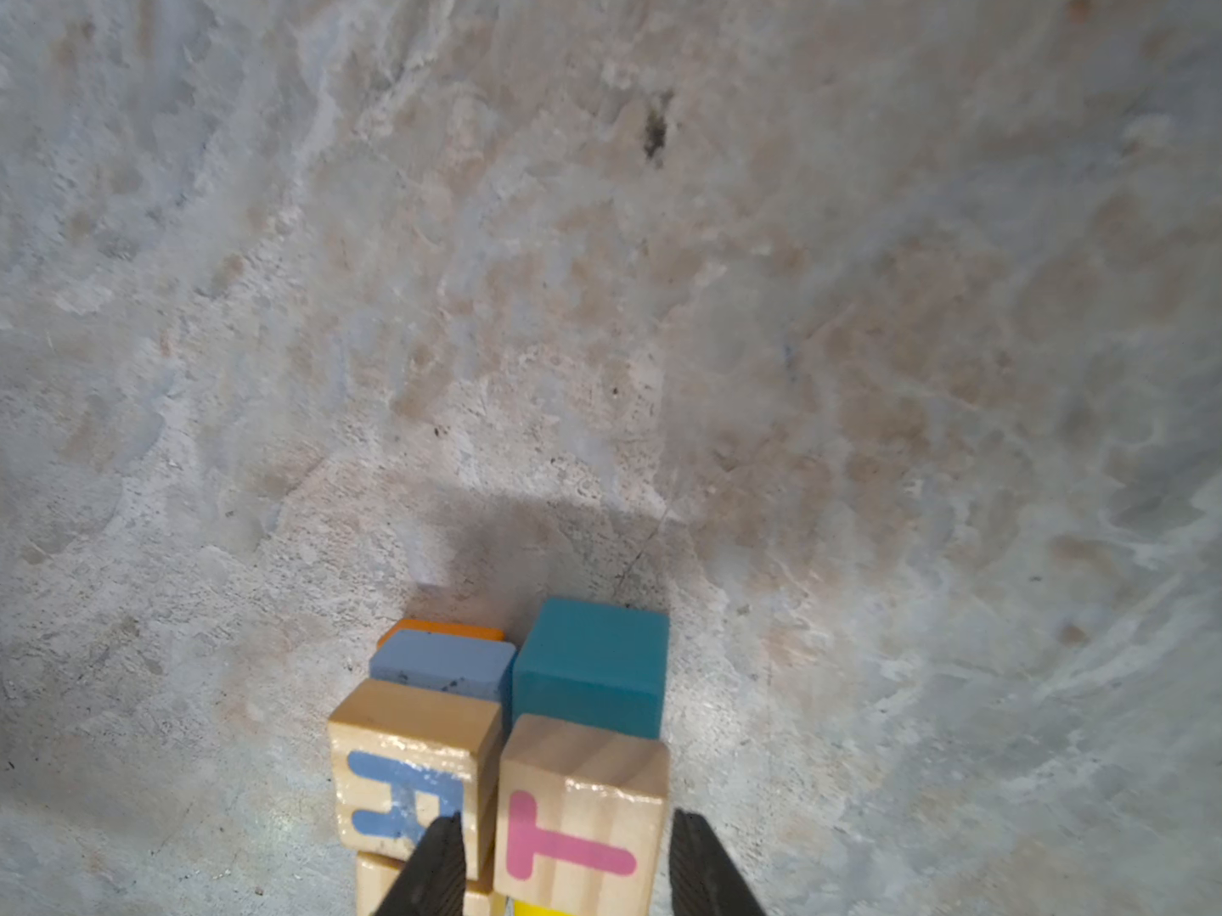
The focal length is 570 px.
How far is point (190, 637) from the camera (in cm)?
16.7
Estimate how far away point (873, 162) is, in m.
0.10
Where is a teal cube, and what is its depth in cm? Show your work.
Pixel: (591, 662)
Opposite edges: (516, 659), (666, 674)
Size in pixels = sqrt((666 - 516)**2 + (674 - 659)**2) = 151 px
Actual size ~ 3.0 cm
Depth = focal length * actual size / size in pixels = 570 * 3.0 / 151 = 11.3 cm
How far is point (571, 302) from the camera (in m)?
0.12
